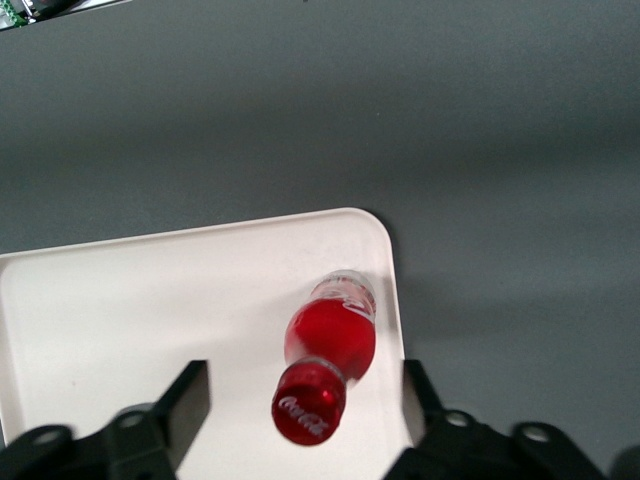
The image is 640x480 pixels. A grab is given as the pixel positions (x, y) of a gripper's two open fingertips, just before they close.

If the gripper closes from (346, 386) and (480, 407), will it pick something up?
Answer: No

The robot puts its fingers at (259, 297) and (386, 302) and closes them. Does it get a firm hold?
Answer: No

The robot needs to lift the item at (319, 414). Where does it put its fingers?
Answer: [[262, 363], [367, 394]]

